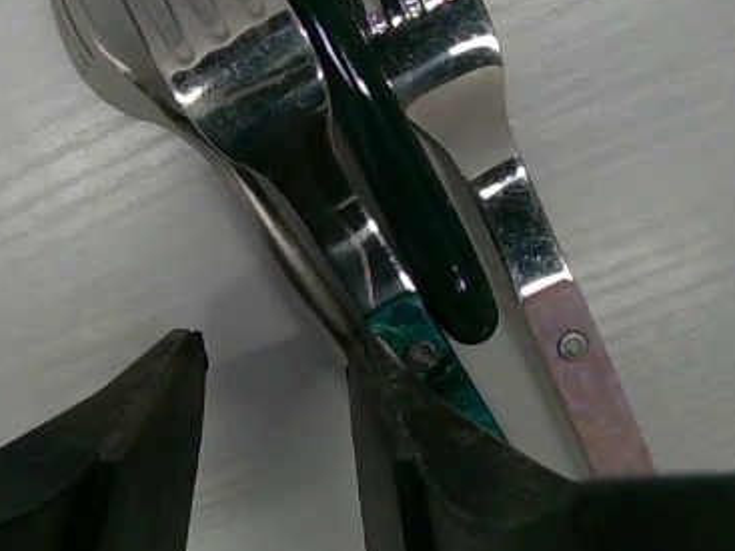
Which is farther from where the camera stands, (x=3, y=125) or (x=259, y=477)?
(x=259, y=477)

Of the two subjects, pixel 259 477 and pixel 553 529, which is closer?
pixel 553 529

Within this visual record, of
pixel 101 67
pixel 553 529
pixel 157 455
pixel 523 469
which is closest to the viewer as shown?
pixel 553 529

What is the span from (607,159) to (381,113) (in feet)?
0.156

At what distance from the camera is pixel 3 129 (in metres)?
0.143

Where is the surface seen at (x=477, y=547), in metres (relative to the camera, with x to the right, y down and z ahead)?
(0.006, 0.016, 0.046)

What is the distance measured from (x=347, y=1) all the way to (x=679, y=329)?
0.309ft

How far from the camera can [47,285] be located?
0.495 ft

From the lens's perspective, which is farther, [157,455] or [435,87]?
[435,87]

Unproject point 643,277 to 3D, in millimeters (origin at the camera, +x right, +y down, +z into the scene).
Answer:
(55, 0, 163)

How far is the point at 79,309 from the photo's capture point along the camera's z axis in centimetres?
15.3

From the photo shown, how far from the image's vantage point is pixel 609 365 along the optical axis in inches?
6.42

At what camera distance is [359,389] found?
0.136 meters

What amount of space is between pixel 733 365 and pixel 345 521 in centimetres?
8.8

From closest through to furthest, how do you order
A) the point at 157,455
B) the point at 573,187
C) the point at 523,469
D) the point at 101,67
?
the point at 523,469, the point at 157,455, the point at 101,67, the point at 573,187

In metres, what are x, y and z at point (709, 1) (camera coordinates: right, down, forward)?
(0.064, -0.052, 0.151)

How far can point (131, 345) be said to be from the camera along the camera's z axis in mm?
155

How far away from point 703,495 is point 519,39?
0.418ft

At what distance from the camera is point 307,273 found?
5.87 inches

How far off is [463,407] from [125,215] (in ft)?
0.249

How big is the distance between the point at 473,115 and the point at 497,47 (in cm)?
1.3

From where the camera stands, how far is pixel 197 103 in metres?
0.131

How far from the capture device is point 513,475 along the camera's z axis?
80mm
